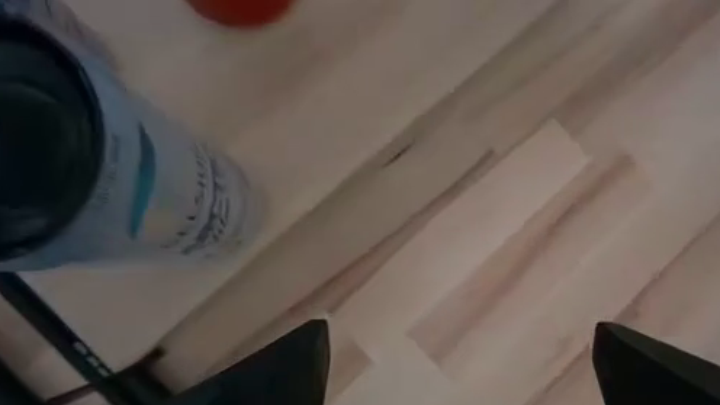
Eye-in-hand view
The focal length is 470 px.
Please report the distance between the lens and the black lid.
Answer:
10.2cm
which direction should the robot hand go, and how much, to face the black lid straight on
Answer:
9.8cm left; 5.1cm up
